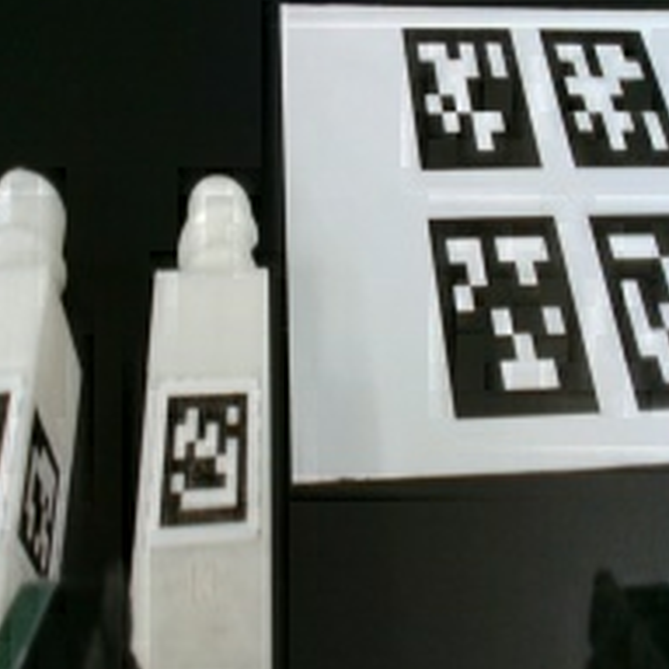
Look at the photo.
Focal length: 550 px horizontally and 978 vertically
Comparing point column 601, row 304 and point column 374, row 510, the more distant object is point column 601, row 304.
The direct distance between point column 116, row 444 and point column 203, row 81 works out to 95mm.
Of point column 203, row 81 and point column 214, row 311, the one farther from the camera is point column 203, row 81.
The vector from point column 601, row 304 to point column 214, row 311 has a length of 136mm.
The straight-line distance between point column 280, row 632 and point column 374, row 510 is 34mm.
Of point column 280, row 632 and point column 646, row 398, the one with the larger depth is point column 646, row 398.
